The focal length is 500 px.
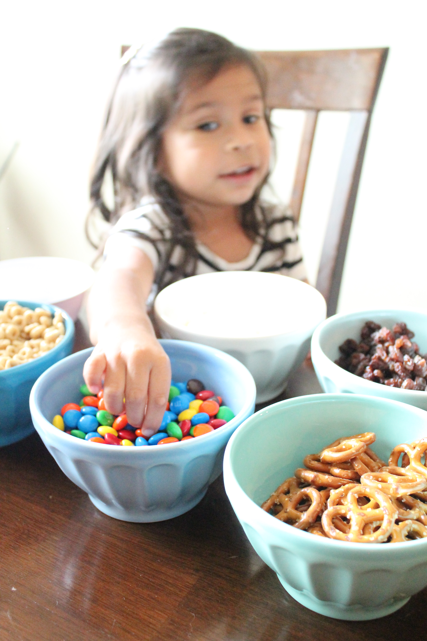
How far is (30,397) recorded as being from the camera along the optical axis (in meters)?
0.45

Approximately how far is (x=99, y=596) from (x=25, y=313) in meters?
0.38

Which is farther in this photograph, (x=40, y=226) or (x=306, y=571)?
(x=40, y=226)

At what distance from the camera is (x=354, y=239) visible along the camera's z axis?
1.00 meters

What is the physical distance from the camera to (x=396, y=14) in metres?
0.78

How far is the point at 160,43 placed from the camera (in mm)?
854

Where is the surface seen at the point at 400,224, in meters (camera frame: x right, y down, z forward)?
(0.35, -0.18, 0.94)

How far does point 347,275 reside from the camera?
1041 millimetres

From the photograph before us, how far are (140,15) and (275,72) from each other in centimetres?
25

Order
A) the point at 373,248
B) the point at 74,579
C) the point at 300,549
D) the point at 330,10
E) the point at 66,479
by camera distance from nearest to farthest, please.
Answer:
the point at 300,549, the point at 74,579, the point at 66,479, the point at 330,10, the point at 373,248

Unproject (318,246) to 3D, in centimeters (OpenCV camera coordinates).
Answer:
(22, -16, 104)

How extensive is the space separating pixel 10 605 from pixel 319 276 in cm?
83

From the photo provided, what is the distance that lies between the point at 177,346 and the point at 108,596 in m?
0.26

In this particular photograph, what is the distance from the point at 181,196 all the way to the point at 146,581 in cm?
73

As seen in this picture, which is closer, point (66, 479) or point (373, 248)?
point (66, 479)

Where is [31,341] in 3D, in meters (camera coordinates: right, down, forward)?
(-0.22, 0.03, 0.61)

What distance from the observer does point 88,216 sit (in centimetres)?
99

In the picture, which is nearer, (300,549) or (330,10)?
(300,549)

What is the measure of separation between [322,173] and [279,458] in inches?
27.8

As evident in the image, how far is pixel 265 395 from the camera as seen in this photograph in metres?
0.61

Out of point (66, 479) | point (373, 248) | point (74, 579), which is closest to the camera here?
point (74, 579)

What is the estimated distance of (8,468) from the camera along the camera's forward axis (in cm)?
50

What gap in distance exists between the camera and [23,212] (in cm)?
102
